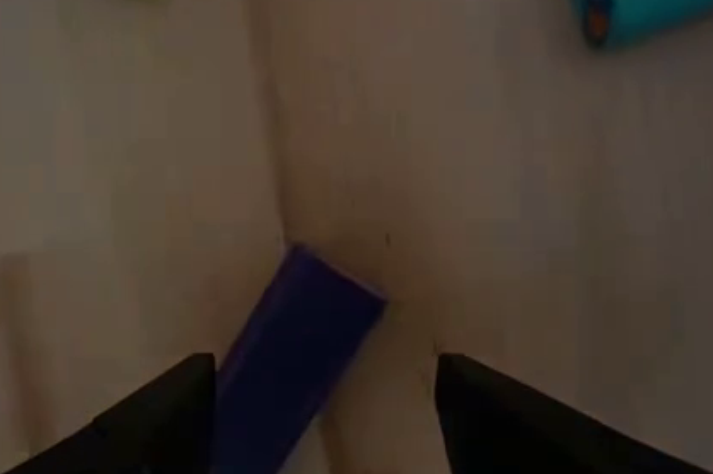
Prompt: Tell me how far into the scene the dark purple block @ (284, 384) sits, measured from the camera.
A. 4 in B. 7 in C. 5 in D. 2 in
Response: C.

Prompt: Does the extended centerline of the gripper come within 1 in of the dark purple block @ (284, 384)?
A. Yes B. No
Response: A.

